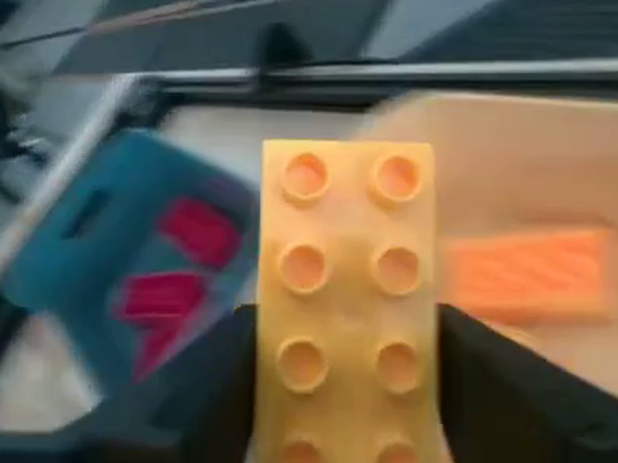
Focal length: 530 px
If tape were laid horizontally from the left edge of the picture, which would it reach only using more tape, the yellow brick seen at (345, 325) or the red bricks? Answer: The yellow brick
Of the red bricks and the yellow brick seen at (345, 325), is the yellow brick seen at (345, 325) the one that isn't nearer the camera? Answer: No
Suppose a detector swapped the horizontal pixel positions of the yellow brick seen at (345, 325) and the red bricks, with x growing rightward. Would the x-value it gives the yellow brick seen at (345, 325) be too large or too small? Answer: Too small
